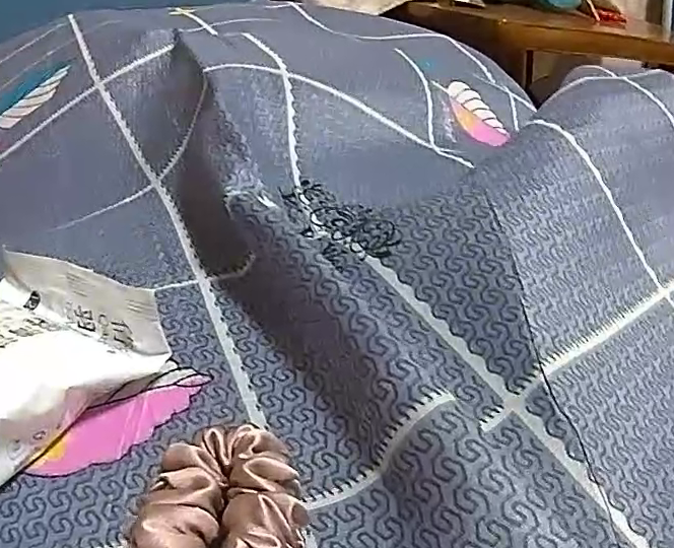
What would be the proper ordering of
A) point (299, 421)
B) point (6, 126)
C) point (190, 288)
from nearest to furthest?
point (299, 421)
point (190, 288)
point (6, 126)

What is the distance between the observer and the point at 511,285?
191 millimetres

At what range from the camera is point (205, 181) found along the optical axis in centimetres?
26.8

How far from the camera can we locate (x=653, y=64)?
0.79m

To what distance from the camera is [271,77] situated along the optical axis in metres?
0.29

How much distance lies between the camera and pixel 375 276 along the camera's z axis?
0.20m

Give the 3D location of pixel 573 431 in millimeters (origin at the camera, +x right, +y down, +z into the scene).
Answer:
(65, 38, 158)

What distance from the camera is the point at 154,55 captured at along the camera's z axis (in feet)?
1.18

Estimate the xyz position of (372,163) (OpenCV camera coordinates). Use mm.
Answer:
(17, -50, 282)

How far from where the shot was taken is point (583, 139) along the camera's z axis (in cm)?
25.4

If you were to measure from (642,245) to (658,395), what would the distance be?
76 mm

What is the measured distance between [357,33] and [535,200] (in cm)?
30.0

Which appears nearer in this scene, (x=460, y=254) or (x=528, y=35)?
(x=460, y=254)

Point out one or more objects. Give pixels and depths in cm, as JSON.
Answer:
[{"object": "satin scrunchie", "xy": [212, 538], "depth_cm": 12.0}]

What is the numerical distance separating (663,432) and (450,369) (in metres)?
0.07

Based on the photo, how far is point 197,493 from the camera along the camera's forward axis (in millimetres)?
126

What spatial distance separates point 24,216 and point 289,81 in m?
0.16

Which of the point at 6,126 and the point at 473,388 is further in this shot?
the point at 6,126
